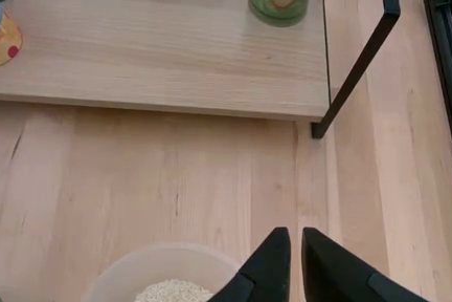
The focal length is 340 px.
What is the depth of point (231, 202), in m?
0.347
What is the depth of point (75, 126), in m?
0.352
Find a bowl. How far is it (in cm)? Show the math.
Location: (188, 262)
Edges: (89, 288), (232, 259)
Size in pixels = √((232 − 89)² + (288 − 259)²) = 146 px
True size ≈ 11.5 cm
Distance from the camera = focal length × true size / size in pixels = 340 × 11.5 / 146 = 26.8 cm
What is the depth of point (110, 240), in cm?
32.1
